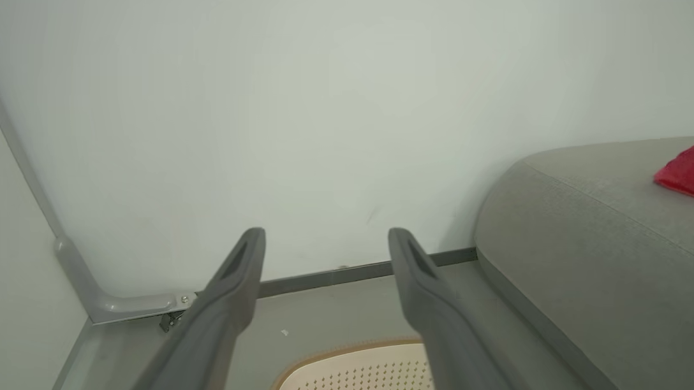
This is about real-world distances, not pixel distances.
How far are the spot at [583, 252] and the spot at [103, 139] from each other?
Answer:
772 millimeters
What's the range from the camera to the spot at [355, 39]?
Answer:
514 millimeters
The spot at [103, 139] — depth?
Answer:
483 millimeters
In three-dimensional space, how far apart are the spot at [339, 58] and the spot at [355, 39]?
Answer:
40 millimeters
